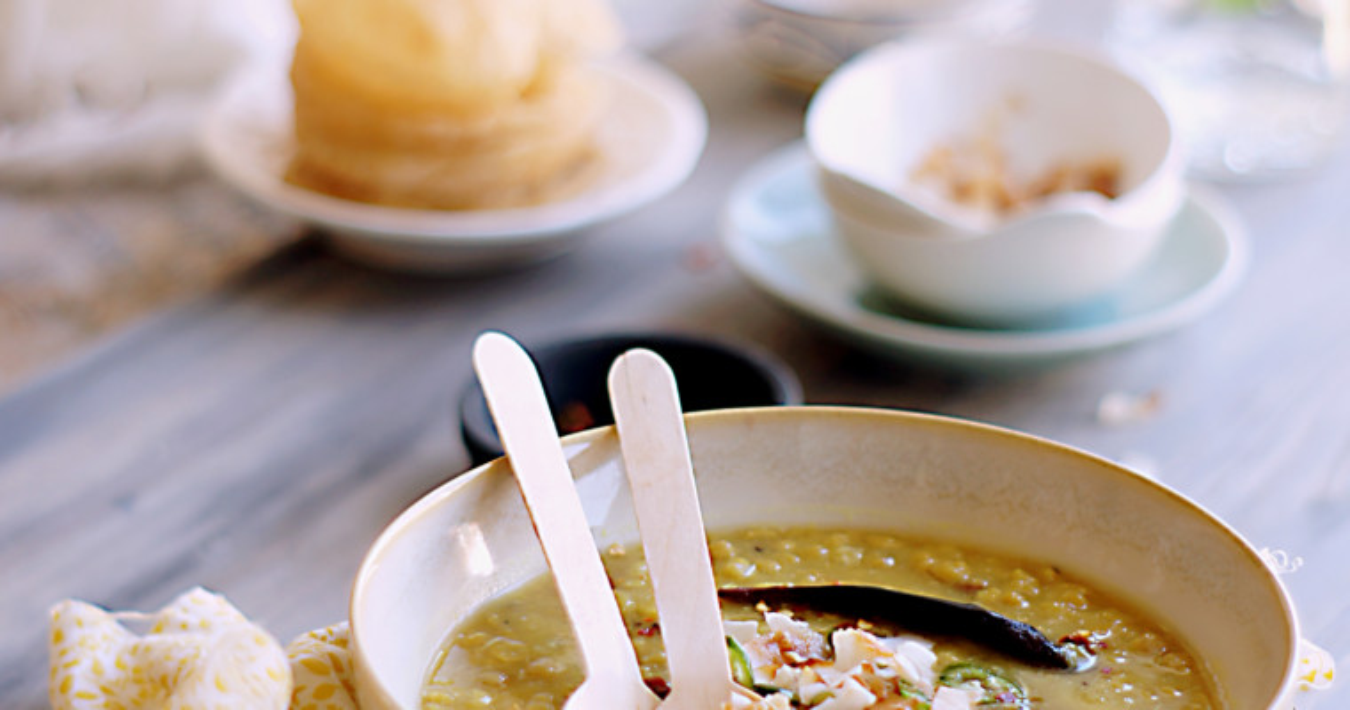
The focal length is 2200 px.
The distance between the camera and the black bowl at <592, 373> comes out to 582mm.
The estimated distance from the white saucer at <855, 311> to the black bowl at <592, 373> is 84mm.
In real life, the white saucer at <855, 311> is about 144mm long.
Measured end to end, the black bowl at <592, 373> is approximately 85mm.
